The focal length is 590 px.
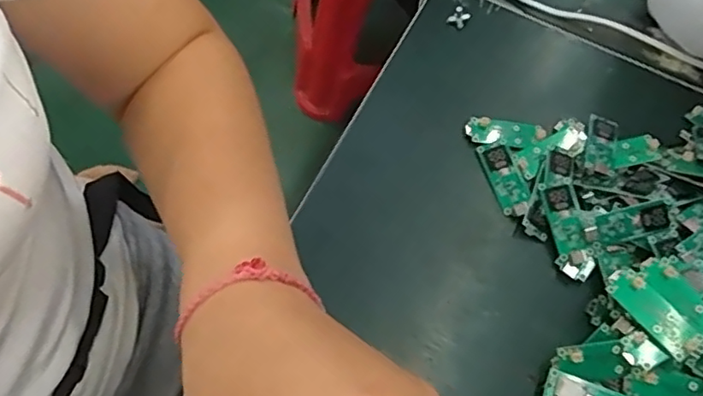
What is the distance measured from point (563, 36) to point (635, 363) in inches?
9.70

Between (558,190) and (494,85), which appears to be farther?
(494,85)

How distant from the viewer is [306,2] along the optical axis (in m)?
1.283

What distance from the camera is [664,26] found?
0.436 metres

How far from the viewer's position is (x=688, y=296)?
12.03 inches

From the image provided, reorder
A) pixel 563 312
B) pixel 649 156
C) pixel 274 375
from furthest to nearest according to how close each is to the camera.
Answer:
pixel 649 156, pixel 563 312, pixel 274 375

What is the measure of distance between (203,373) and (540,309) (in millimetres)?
218

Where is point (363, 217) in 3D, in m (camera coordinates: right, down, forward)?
(0.007, 0.012, 0.349)

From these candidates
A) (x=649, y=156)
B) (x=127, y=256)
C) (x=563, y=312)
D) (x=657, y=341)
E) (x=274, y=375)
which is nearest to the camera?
(x=274, y=375)

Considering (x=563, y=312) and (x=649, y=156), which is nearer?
(x=563, y=312)

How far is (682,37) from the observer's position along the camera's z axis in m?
0.428

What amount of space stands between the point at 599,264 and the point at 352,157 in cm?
15.6

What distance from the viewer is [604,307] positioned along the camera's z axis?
0.328 metres

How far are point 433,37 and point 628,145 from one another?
0.151 metres

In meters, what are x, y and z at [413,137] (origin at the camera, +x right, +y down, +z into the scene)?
(0.040, -0.039, 0.377)

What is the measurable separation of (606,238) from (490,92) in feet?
0.407

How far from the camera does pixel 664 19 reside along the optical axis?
43.4 cm

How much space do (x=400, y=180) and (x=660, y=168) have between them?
161 millimetres

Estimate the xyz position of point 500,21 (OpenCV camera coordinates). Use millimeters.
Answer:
(111, -131, 439)

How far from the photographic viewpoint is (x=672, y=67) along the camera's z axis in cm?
43.1

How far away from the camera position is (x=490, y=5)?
1.454 ft

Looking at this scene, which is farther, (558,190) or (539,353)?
(558,190)

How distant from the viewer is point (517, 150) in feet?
1.232
